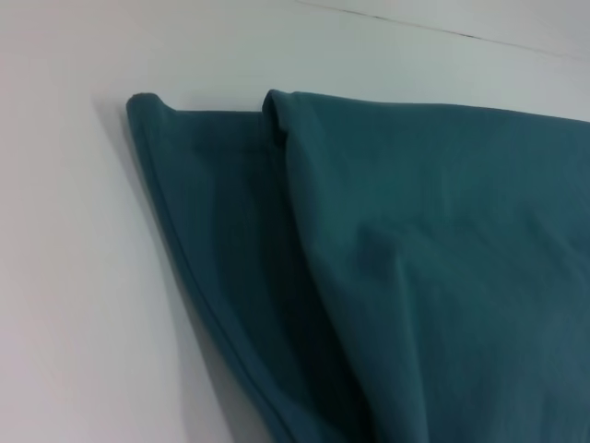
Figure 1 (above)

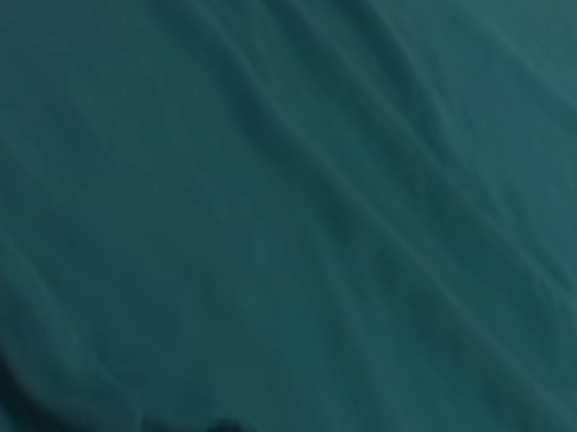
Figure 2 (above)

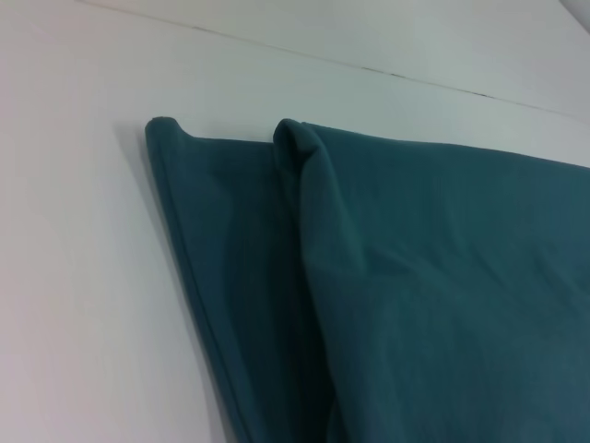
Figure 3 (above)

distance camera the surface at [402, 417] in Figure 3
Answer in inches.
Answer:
Somewhere near 9.2 in.
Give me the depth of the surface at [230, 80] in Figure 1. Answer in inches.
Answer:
Looks like 12.6 in.
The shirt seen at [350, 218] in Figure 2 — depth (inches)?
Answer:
Maybe 14.5 in.
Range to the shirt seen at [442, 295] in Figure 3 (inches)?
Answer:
Around 11.7 in.
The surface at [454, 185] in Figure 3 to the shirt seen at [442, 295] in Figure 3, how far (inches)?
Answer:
About 4.2 in.
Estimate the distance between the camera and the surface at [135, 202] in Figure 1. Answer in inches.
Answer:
Looks like 9.6 in.
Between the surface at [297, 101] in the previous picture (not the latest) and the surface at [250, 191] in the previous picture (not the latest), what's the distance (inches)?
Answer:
About 2.6 in.
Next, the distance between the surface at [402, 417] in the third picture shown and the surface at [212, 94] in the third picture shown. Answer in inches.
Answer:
Around 8.0 in, point to point.
